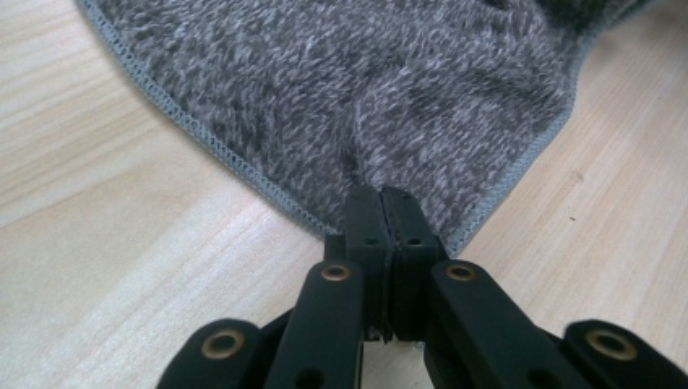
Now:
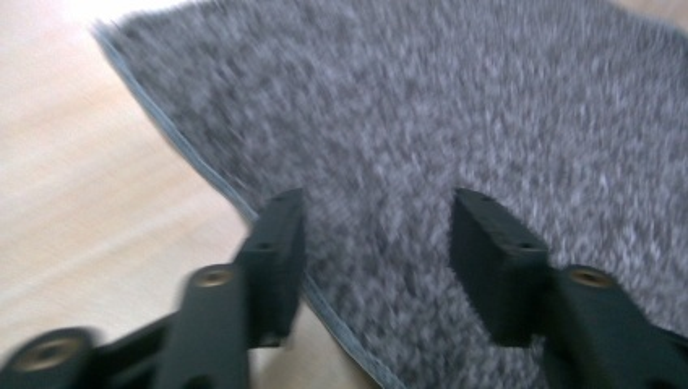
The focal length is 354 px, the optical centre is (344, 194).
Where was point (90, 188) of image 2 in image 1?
[14, 136]
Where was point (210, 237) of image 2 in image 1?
[164, 189]
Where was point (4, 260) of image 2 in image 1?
out of view
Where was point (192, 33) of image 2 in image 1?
out of view
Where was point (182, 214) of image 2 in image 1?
[131, 164]
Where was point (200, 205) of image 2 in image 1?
[152, 153]
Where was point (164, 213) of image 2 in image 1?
[109, 163]
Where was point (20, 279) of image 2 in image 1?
out of view
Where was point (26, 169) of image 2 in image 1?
out of view
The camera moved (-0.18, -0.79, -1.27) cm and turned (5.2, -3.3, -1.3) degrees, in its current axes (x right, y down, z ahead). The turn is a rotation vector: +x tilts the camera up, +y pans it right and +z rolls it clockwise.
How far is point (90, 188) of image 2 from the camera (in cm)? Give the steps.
Same point in image 1: (14, 136)
Lens distortion: small
Corrected for the turn = (14, 136) rotated by (-5.2, 3.3, 1.3) degrees = (54, 164)
Shift in x = 54 - 90 = -36 px
Pixels from centre = 54 - 344 = -290 px
Depth = (focal length * move right - pixels from centre * move ahead) / shift = (354 * (-0.18) - (-290) * (-1.27)) / (-36) = (-63.72 - 368.3) / (-36) = -432.02 / (-36) = 12.0 cm
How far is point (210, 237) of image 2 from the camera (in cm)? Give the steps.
Same point in image 1: (164, 189)
Lens distortion: small
Corrected for the turn = (164, 189) rotated by (-5.2, 3.3, 1.3) degrees = (188, 217)
Shift in x = 188 - 210 = -22 px
Pixels from centre = 188 - 344 = -156 px
Depth = (focal length * move right - pixels from centre * move ahead) / shift = (354 * (-0.18) - (-156) * (-1.27)) / (-22) = (-63.72 - 198.12) / (-22) = -261.84 / (-22) = 11.9 cm
